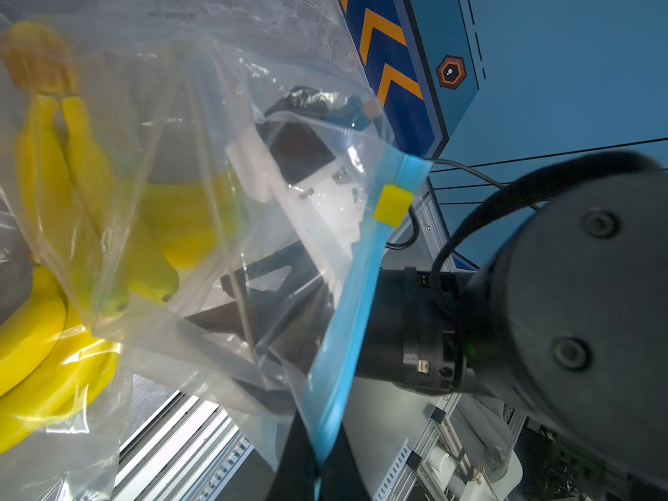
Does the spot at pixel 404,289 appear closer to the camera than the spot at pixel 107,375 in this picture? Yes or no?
Yes
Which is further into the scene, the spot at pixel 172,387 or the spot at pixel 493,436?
The spot at pixel 493,436
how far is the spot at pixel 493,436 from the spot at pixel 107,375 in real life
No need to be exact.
1249 millimeters
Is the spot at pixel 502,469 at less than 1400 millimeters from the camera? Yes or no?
Yes
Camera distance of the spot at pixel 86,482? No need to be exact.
233 millimeters
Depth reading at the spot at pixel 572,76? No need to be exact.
358 millimeters
